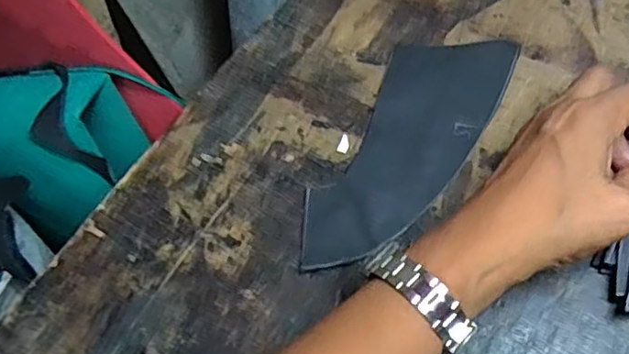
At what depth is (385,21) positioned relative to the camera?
385 millimetres

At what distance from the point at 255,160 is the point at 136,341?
0.112 meters

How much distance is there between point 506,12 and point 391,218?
0.162 m

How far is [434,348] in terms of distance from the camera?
244 millimetres

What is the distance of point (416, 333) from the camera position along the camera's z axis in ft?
0.793

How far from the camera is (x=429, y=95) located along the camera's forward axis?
35.2 centimetres

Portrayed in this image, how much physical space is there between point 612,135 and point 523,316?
9.9cm

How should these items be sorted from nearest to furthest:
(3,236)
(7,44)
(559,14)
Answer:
1. (559,14)
2. (3,236)
3. (7,44)

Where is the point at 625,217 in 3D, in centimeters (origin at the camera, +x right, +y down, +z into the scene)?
(13.7, 1.8, 24.5)

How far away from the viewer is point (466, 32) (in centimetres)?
37.1

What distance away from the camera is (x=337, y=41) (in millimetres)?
384

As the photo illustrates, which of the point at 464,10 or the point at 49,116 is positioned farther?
the point at 49,116

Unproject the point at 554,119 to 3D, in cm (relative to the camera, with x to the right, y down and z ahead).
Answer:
(11.1, -2.7, 26.5)

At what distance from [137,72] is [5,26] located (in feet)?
0.468

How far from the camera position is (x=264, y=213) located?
338mm

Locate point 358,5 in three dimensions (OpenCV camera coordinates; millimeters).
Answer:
(31, -110, 393)

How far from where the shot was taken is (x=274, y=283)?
0.319m

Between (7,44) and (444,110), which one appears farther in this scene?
(7,44)

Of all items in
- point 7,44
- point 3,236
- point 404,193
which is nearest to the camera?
point 404,193

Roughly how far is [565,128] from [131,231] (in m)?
0.231

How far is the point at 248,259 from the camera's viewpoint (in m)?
0.328

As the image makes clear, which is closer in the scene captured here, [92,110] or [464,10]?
[464,10]

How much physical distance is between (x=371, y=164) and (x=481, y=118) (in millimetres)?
70
